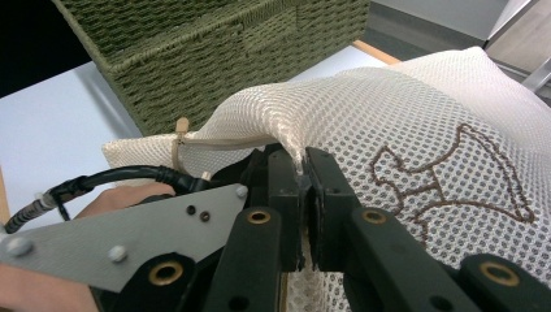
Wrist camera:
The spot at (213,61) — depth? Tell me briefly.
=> Around 31.1 centimetres.
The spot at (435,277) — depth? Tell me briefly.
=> The spot at (435,277) sits about 5.1 centimetres away.
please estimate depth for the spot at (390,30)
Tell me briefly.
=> I'd estimate 152.4 centimetres.
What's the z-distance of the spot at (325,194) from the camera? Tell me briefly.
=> Somewhere near 7.6 centimetres.
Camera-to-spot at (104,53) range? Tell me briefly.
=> The camera is 46.7 centimetres from the spot at (104,53).
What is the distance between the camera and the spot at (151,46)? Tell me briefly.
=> The camera is 48.7 centimetres from the spot at (151,46).
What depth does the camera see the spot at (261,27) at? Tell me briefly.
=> 32.2 centimetres.
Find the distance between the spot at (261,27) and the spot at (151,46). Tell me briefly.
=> The distance is about 26.2 centimetres.
